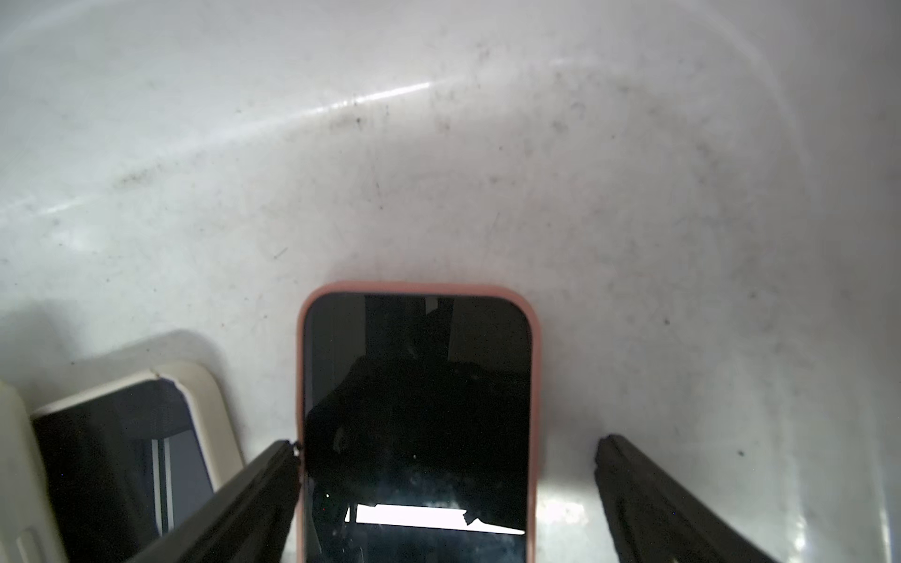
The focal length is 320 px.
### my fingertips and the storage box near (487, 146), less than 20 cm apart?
yep

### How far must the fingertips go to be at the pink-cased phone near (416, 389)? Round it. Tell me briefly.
The fingertips are 2 cm from the pink-cased phone near (416, 389).

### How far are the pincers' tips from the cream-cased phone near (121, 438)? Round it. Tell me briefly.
11 cm, roughly.

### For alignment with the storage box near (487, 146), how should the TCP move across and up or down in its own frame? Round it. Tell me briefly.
It's 1 cm right and 8 cm up.

